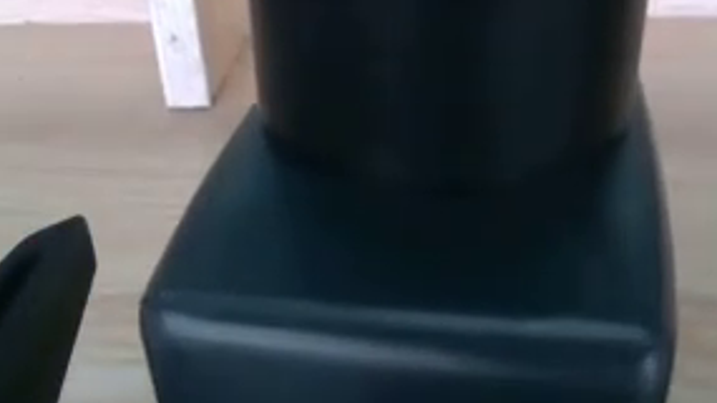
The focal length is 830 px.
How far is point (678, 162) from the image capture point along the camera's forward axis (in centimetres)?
27.2

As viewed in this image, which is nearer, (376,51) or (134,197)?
(376,51)

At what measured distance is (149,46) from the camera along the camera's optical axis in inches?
15.29

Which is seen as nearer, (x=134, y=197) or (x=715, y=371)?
(x=715, y=371)

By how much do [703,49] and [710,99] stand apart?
46 millimetres

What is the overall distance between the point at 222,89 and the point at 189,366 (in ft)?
0.96

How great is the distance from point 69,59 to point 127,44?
0.03 m

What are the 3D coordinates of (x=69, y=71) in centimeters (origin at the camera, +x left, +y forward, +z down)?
(12.7, 36.8, -5.7)

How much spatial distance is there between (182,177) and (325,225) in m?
0.22

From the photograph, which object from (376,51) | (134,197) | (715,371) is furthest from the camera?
(134,197)

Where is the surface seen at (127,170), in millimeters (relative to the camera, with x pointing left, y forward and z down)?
(80, 287, -11)

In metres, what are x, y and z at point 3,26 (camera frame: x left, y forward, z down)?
(0.180, 0.426, -0.089)

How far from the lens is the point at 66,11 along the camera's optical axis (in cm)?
42.2

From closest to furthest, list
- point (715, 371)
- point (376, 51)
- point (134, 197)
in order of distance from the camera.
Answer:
point (376, 51) → point (715, 371) → point (134, 197)

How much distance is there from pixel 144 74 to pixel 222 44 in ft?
0.13

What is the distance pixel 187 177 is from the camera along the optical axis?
0.922 feet

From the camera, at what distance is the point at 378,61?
0.213 ft

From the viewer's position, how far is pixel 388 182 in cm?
6.9

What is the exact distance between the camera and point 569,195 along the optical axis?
0.07 metres

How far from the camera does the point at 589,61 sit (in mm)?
68

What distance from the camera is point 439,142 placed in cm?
6.7
